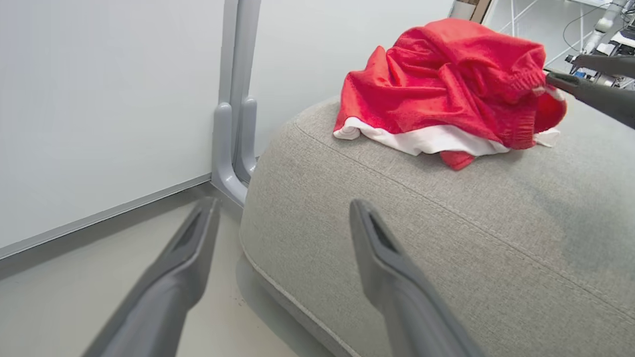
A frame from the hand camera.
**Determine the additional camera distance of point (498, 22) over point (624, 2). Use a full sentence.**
From the viewpoint, point (498, 22) is farther than point (624, 2) by approximately 56.2 inches.

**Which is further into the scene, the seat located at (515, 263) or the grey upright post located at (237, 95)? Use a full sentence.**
Seen from the camera, of the seat located at (515, 263) and the grey upright post located at (237, 95) the further one is the grey upright post.

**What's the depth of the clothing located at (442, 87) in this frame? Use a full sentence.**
The camera is separated from the clothing located at (442, 87) by 14.3 inches.

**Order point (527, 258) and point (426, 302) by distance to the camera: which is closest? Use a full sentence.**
Out of point (527, 258) and point (426, 302), closest to the camera is point (426, 302).

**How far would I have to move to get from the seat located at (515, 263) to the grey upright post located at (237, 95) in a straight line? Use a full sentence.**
The seat located at (515, 263) and the grey upright post located at (237, 95) sit about 21.9 inches from each other.

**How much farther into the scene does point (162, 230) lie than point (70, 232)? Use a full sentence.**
Point (162, 230) sits deeper in the scene than point (70, 232), by 5.0 inches.

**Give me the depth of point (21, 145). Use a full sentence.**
Point (21, 145) sits 15.3 inches from the camera.

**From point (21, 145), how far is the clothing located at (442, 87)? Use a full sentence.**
The distance separating point (21, 145) and the clothing located at (442, 87) is roughly 20.9 inches.

